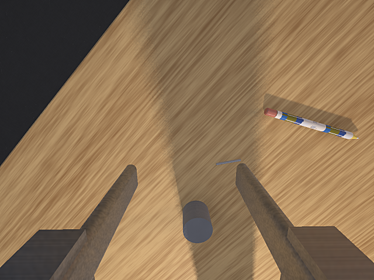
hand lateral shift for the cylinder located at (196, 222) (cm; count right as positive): 1.1
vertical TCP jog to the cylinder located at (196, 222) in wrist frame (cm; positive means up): -7.9
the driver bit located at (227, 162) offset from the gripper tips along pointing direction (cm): 7.5
